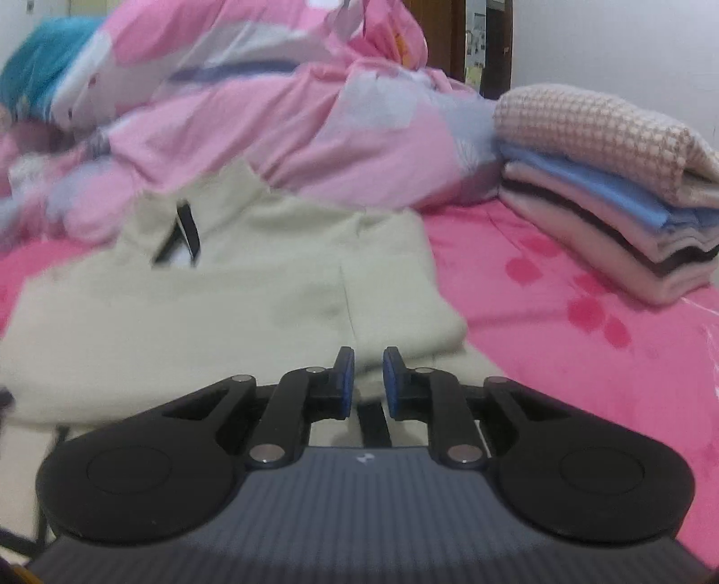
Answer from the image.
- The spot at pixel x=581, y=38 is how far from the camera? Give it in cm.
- 94.3 cm
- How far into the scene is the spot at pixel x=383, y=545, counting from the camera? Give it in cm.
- 3.7 cm
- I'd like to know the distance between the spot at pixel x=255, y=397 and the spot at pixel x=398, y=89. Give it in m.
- 0.474 m
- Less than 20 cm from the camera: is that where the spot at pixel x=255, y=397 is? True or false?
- true
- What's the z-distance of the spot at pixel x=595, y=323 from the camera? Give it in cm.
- 24.4 cm
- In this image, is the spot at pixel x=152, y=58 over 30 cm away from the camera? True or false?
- true
